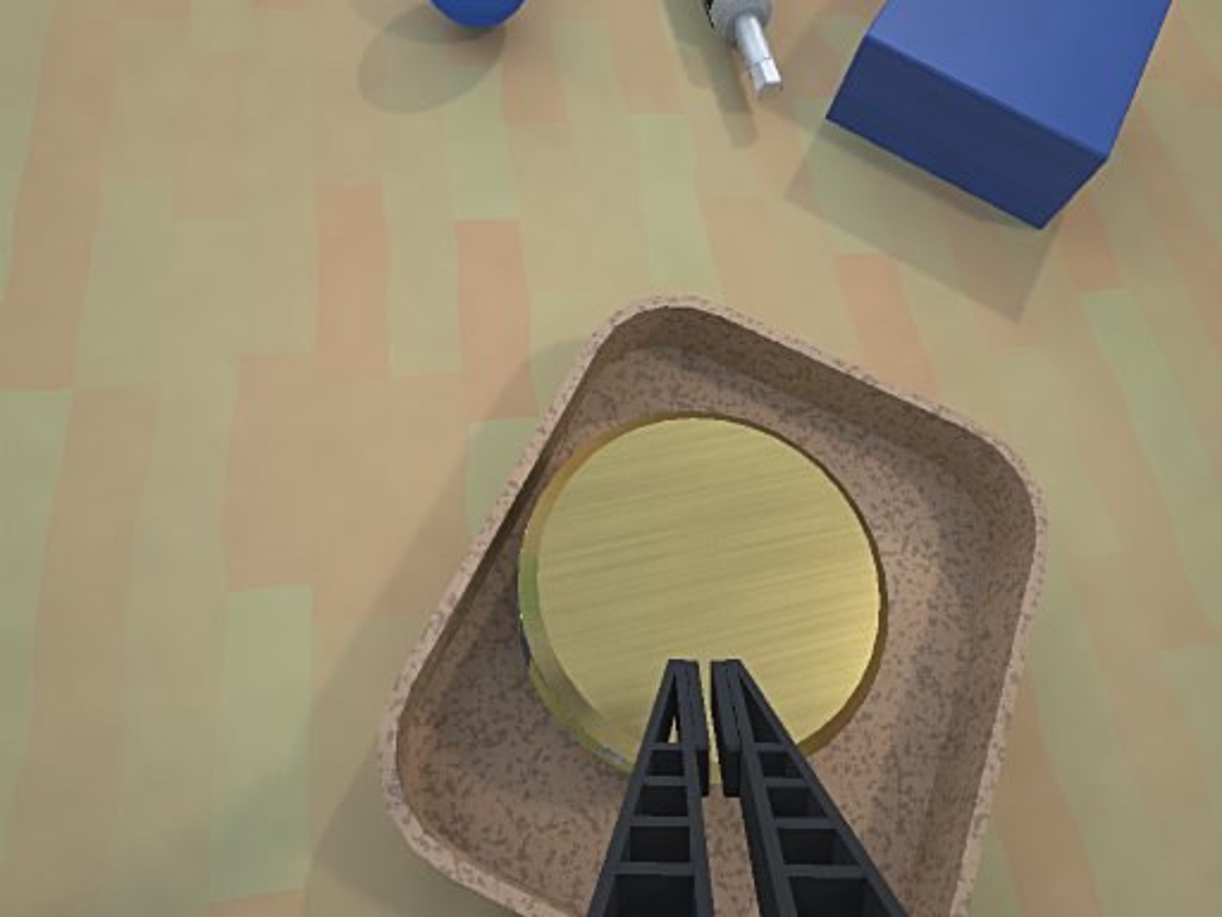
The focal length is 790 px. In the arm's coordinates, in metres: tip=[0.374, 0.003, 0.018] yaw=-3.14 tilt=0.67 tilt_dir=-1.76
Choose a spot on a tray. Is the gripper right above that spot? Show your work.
Tray: pixel (917, 710)
Spot straight below the gripper: (657, 707)
Error right in the picture ≈ 0.074 m
Error up in the picture ≈ 0.004 m
Picture right, in the arm's axes = (cos(yaw), sin(yaw)) = (cos(-3.14), sin(-3.14)) = (-1.000, -0.002)
Picture up, in the arm's axes = (-sin(yaw), cos(yaw)) = (0.002, -1.000)
Move = error right × picture right + error up × picture up = 0.074 × (-1.000, -0.002) + 0.004 × (0.002, -1.000) = (-0.074, -0.004) m
Goal = tip + move = (0.374, 0.003) + (-0.074, -0.004) = (0.300, -0.001) m
Length of the move = √((-0.074)² + (-0.004)²) = 0.074 m
Lined up (within 0.02 m)? 0.074 ≥ 0.02, so no
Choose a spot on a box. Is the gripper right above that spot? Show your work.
Box: pixel (1001, 91)
Spot straight below the gripper: (657, 707)
Error right in the picture ≈ 0.113 m
Error up in the picture ≈ 0.190 m
Picture right, in the arm's axes = (cos(yaw), sin(yaw)) = (cos(-3.14), sin(-3.14)) = (-1.000, -0.002)
Picture up, in the arm's axes = (-sin(yaw), cos(yaw)) = (0.002, -1.000)
Move = error right × picture right + error up × picture up = 0.113 × (-1.000, -0.002) + 0.190 × (0.002, -1.000) = (-0.113, -0.190) m
Goal = tip + move = (0.374, 0.003) + (-0.113, -0.190) = (0.261, -0.187) m
Length of the move = √((-0.113)² + (-0.190)²) = 0.221 m
Lined up (within 0.02 m)? 0.221 ≥ 0.02, so no
